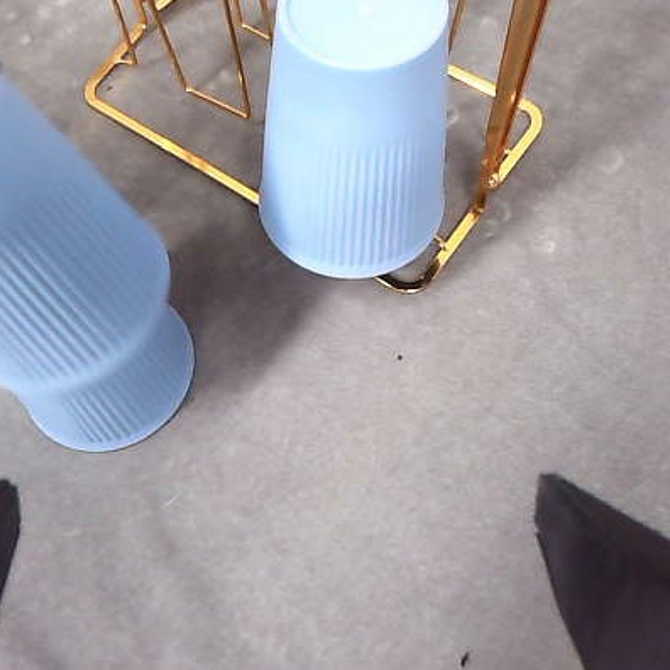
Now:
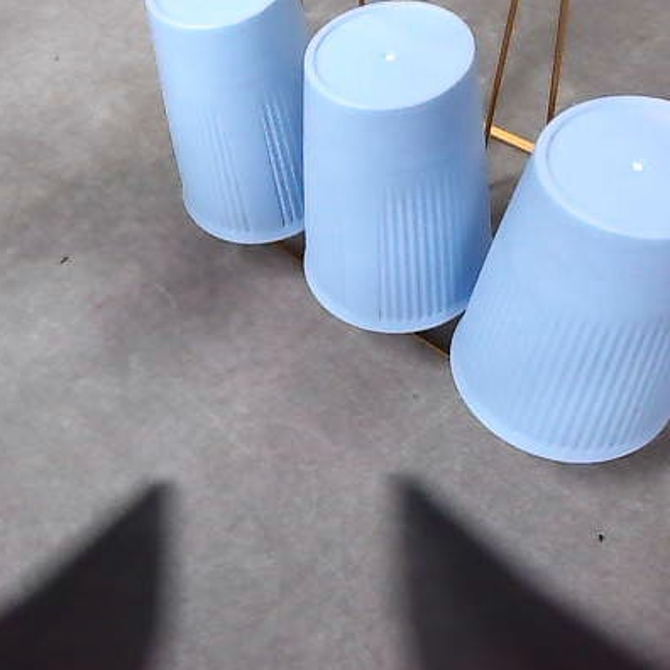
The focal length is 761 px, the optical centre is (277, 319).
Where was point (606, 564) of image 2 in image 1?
[404, 377]
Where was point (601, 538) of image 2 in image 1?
[400, 358]
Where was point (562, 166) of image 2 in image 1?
[306, 15]
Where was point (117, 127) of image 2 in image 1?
out of view
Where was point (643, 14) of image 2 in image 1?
out of view
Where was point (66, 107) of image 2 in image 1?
out of view
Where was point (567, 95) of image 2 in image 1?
out of view
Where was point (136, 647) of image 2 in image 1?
on the gripper
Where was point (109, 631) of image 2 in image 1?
on the gripper
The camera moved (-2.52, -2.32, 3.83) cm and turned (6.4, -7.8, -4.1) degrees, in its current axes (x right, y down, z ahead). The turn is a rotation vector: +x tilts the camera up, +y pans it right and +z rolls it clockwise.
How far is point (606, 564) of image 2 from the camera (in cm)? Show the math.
Match in image 1: (404, 377)
Lens distortion: small
With the camera's turn undone = (404, 377) rotated by (-6.4, 7.8, 4.1) degrees = (509, 480)
Parallax in x = 509 - 606 = -97 px
Pixels from centre = 509 - 277 = 232 px
Depth = (focal length * move right - pixels from centre * move ahead) / parallax = (761 * (-2.52) - 232 * 3.83) / (-97) = (-1917.72 - 888.56) / (-97) = -2806.28 / (-97) = 28.9 cm
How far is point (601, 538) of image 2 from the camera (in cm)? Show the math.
Match in image 1: (400, 358)
Lens distortion: small
With the camera's turn undone = (400, 358) rotated by (-6.4, 7.8, 4.1) degrees = (505, 460)
Parallax in x = 505 - 601 = -96 px
Pixels from centre = 505 - 277 = 228 px
Depth = (focal length * move right - pixels from centre * move ahead) / parallax = (761 * (-2.52) - 228 * 3.83) / (-96) = (-1917.72 - 873.24) / (-96) = -2790.96 / (-96) = 29.1 cm
